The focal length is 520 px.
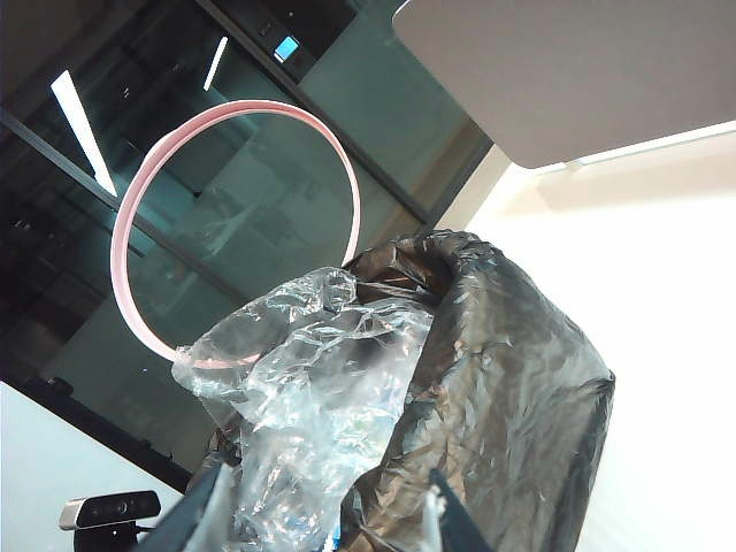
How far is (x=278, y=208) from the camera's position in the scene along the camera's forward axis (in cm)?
297.6

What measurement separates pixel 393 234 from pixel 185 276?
1.239 meters

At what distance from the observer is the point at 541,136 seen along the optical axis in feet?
2.576

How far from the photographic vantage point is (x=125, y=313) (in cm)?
47.6

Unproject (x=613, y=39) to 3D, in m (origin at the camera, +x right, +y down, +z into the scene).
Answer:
(0.263, -0.258, 0.578)

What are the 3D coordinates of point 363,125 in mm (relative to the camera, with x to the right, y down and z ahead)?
(-62, -869, 3062)

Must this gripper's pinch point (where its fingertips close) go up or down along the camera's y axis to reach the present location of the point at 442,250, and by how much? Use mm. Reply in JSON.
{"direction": "up", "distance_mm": 51}

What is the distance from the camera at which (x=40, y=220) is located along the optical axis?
2809 millimetres

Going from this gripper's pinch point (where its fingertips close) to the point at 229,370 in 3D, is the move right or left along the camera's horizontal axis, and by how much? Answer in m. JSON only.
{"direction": "left", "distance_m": 0.082}

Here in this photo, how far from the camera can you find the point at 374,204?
317.9 centimetres

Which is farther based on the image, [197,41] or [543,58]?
[197,41]

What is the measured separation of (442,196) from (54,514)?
104.86 inches

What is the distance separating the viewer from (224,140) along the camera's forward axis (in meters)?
2.899

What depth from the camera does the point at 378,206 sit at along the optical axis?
3194mm

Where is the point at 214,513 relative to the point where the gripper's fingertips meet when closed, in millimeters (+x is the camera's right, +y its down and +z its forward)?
(-19, 4, -5)

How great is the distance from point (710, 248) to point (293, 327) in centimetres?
40.8

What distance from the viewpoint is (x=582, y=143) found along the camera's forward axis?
74.8 cm

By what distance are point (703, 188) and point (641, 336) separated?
0.189m

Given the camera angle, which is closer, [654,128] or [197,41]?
[654,128]

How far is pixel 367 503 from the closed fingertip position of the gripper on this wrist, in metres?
0.094

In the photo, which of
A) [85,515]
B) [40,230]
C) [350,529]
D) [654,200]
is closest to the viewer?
[350,529]

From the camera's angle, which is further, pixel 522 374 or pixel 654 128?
pixel 654 128

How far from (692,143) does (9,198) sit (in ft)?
10.324

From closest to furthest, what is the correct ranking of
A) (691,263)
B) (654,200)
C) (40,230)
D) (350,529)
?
(350,529) < (691,263) < (654,200) < (40,230)

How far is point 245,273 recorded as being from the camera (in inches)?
114.45

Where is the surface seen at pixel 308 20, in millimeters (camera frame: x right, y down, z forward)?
(-388, -1497, 3094)

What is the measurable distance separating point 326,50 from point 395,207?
3.314 ft
